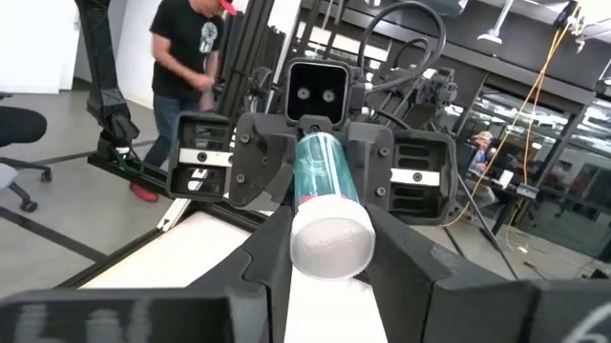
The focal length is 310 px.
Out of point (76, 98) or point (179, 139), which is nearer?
point (179, 139)

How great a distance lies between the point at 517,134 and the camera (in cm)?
387.4

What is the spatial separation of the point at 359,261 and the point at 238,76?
21.89 inches

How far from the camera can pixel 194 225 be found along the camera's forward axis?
60.1cm

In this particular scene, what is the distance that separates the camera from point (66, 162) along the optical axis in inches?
96.38

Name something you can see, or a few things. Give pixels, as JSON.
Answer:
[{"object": "person", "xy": [192, 57]}]

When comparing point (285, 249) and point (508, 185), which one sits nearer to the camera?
point (285, 249)

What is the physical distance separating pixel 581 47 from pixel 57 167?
5.42m

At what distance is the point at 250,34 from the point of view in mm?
563

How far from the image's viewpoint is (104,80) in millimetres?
646

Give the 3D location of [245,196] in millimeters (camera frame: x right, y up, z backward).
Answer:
(-34, -16, -181)

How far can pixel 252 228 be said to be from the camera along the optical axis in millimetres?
644

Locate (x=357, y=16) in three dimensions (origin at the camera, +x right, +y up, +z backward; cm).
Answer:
(61.7, 178.2, -360.5)

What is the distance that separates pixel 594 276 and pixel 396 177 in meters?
3.70

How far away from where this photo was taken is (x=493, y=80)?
3784 mm

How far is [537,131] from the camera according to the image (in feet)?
12.62

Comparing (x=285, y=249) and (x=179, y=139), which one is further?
(x=179, y=139)

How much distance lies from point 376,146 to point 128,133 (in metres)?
0.68
